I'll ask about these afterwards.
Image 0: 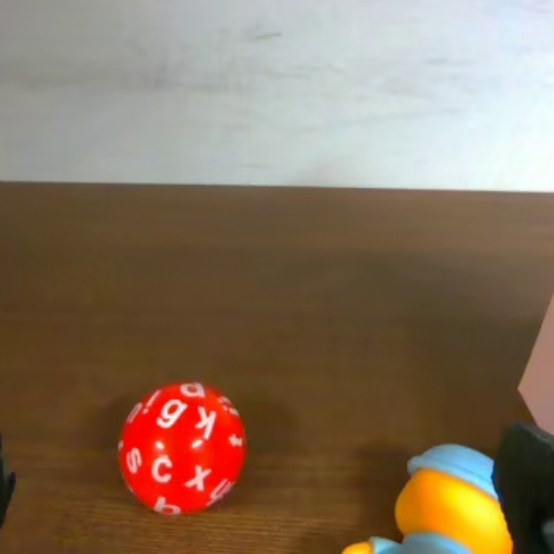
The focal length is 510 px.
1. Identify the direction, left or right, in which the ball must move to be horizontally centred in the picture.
right
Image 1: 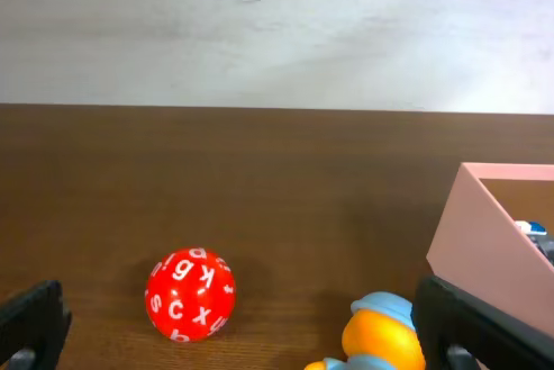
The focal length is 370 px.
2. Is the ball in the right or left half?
left
